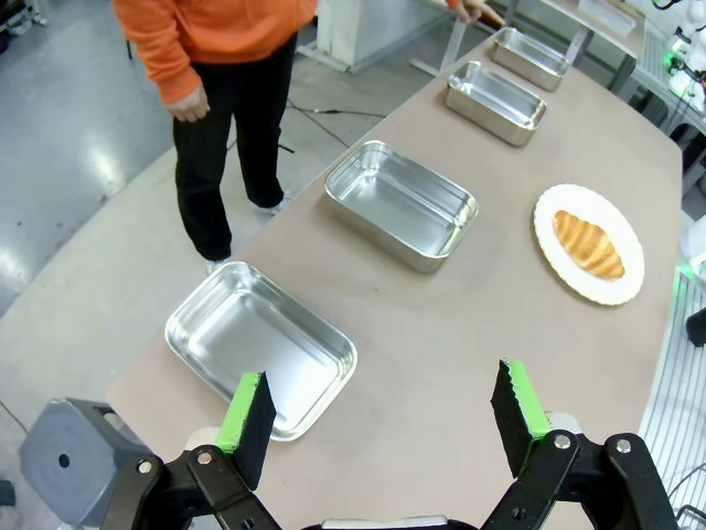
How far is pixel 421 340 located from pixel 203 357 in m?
0.257

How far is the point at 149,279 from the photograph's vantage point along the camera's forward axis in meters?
1.430

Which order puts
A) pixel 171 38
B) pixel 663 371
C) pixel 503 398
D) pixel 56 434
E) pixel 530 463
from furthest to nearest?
pixel 56 434 > pixel 663 371 > pixel 171 38 > pixel 503 398 > pixel 530 463

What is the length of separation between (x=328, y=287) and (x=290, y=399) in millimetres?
144

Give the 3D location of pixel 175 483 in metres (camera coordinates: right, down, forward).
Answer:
(-0.046, 0.055, 0.087)

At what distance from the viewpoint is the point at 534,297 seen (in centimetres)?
51.5

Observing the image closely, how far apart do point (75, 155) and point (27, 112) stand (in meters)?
0.761

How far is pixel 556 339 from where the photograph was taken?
0.487 meters

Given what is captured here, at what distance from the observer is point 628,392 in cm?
45.8

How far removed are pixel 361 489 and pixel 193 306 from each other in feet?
0.879

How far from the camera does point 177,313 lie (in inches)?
15.60

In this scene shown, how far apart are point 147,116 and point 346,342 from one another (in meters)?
1.971

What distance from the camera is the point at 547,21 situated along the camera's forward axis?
2.544m

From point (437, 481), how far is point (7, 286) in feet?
6.169

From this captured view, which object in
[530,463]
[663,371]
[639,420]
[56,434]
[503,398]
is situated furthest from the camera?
[56,434]

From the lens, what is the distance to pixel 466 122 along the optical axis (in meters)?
0.672

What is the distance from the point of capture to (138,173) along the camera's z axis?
1.638 m

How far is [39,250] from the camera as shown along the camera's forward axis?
140.5 centimetres

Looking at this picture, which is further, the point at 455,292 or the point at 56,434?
the point at 56,434

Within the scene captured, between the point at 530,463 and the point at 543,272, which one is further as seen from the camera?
the point at 543,272

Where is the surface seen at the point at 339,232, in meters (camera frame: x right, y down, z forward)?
(-0.018, -0.051, 0.527)

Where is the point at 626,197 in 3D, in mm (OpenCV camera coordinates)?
(531, -143, 642)
